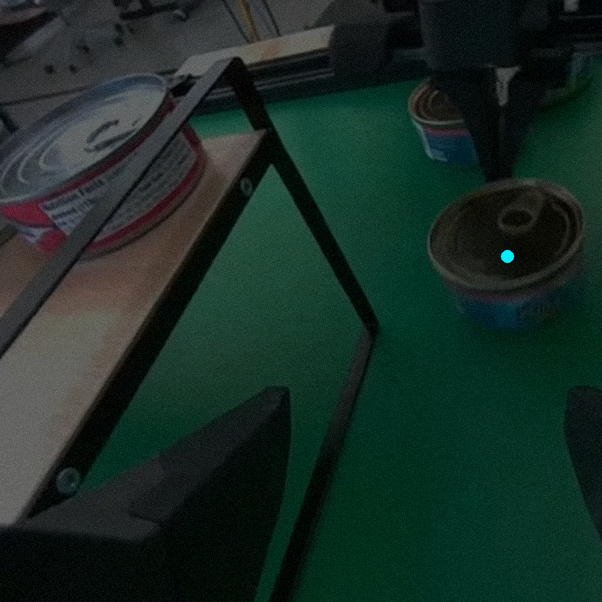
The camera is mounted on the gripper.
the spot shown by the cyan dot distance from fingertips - 214 mm
